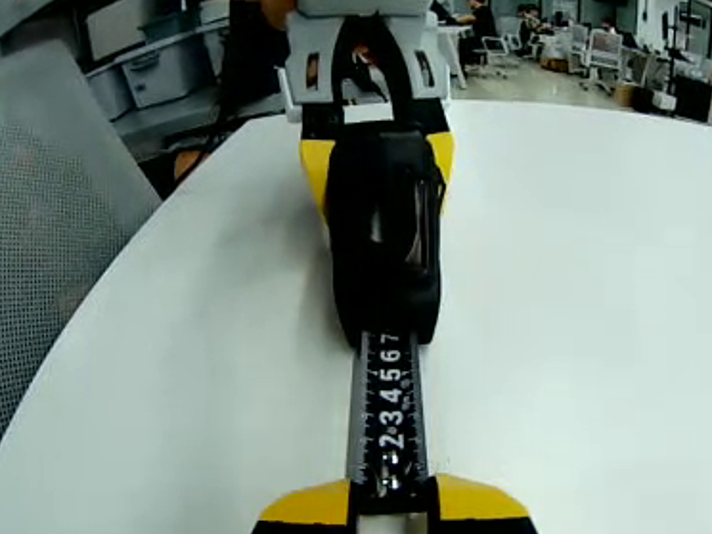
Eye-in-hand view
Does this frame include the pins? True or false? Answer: False
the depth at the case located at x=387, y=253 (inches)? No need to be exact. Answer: 6 inches
